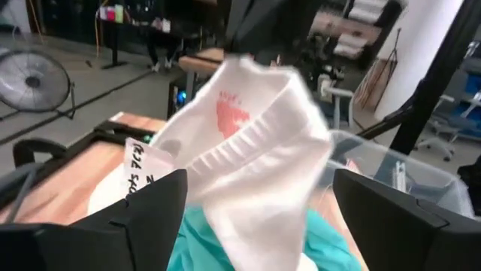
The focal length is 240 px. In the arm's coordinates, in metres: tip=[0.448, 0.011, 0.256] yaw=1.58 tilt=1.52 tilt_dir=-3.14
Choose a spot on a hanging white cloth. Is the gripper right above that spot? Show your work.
Hanging white cloth: at (255, 150)
Where the gripper would land: below the picture
Offset right in the picture ~ -0.004 m
Offset up in the picture ~ 0.023 m
Picture right, in the arm's axes = (cos(yaw), sin(yaw)) = (cos(1.58), sin(1.58)) = (-0.009, 1.000)
Picture up, in the arm's axes = (-sin(yaw), cos(yaw)) = (-1.000, -0.009)
Move = offset right * picture right + offset up * picture up = -0.004 * (-0.009, 1.000) + 0.023 * (-1.000, -0.009) = (-0.023, -0.004) m
Goal = tip + move = (0.448, 0.011) + (-0.023, -0.004) = (0.425, 0.007) m
Length of the move = sqrt((-0.023)**2 + (-0.004)**2) = 0.023 m
Lined up (within 0.02 m)? 0.023 >= 0.02, so no
